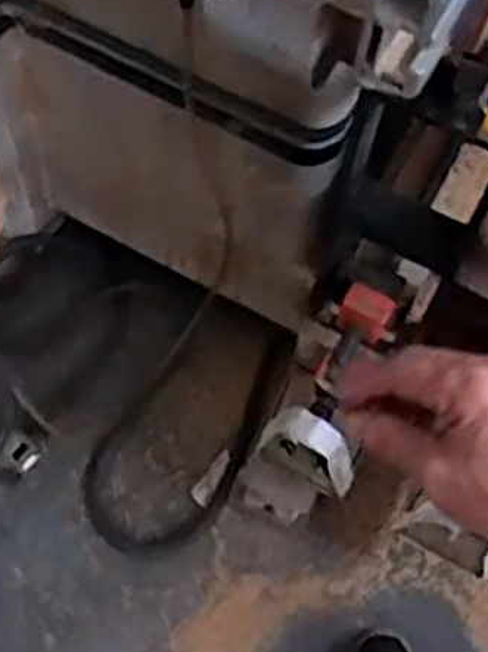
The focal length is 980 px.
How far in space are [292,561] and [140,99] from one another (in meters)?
0.754

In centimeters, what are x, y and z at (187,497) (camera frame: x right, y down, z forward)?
(-8.9, 26.9, 158.7)

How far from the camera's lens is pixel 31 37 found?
4.080 feet

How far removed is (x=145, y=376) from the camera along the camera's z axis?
166.0 cm

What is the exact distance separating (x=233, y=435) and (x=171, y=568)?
0.223 metres

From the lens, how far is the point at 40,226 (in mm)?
1742

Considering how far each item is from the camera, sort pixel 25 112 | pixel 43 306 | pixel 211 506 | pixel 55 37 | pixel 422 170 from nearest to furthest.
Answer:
pixel 422 170 → pixel 55 37 → pixel 25 112 → pixel 211 506 → pixel 43 306

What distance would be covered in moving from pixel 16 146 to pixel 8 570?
0.636m

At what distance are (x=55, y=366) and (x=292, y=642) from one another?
0.638m

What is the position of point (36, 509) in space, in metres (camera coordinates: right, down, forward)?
(-0.316, 0.276, 1.528)

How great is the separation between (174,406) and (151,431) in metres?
0.055

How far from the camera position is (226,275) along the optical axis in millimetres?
1578

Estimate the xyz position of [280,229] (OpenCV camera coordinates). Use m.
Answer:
(0.051, -0.134, 1.345)

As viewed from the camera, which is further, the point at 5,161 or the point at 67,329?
the point at 67,329

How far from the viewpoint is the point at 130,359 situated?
65.93 inches

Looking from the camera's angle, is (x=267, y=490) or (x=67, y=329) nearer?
(x=267, y=490)

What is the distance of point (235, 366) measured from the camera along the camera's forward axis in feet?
5.387

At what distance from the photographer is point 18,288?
1.755 m

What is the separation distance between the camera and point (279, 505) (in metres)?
1.511

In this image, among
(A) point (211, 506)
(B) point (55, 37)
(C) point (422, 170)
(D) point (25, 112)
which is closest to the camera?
(C) point (422, 170)

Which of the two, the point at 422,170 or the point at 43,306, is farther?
the point at 43,306

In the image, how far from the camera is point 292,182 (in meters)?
1.228

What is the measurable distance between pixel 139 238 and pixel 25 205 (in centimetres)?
20.2
